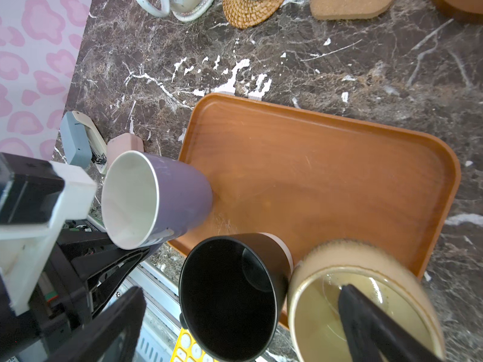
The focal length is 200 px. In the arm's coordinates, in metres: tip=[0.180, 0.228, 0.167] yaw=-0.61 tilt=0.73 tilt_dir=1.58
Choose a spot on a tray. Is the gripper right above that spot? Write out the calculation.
Tray: pixel (313, 177)
Where the gripper would land: (301, 243)
Gap right in the picture ≈ 0.016 m
Gap up in the picture ≈ 0.068 m
Picture right, in the arm's axes = (cos(yaw), sin(yaw)) = (cos(-0.61), sin(-0.61)) = (0.820, -0.573)
Picture up, in the arm's axes = (-sin(yaw), cos(yaw)) = (0.573, 0.820)
Move = gap right · picture right + gap up · picture up = 0.016 · (0.820, -0.573) + 0.068 · (0.573, 0.820) = (0.052, 0.047) m
New position = tip + move = (0.180, 0.228) + (0.052, 0.047) = (0.232, 0.275) m
Length of the move = √(0.052² + 0.047²) = 0.070 m
Lined up (within 0.02 m)? 0.070 ≥ 0.02, so no
